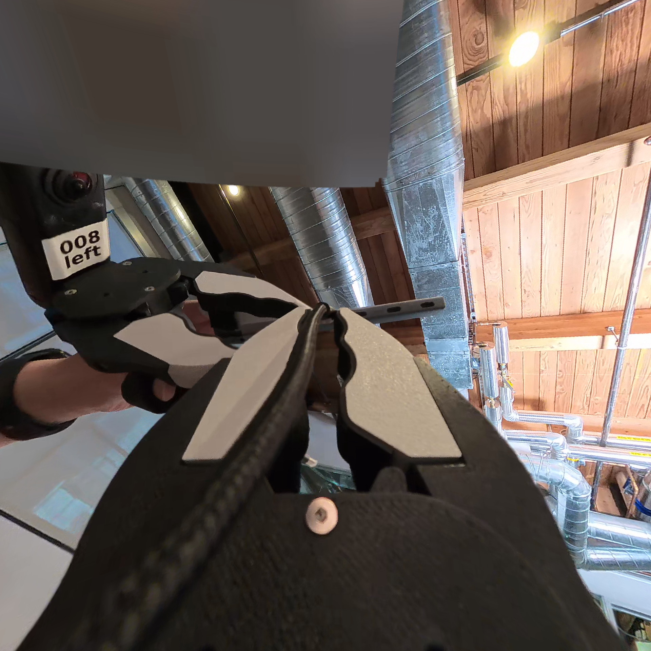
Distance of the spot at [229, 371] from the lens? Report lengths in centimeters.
8.9cm
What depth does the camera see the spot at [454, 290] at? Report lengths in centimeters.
185.5cm
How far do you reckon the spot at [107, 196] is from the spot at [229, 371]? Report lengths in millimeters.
3484mm
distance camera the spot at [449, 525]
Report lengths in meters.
0.049m
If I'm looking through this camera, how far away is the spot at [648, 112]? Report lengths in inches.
59.0in
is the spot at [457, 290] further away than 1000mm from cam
Yep
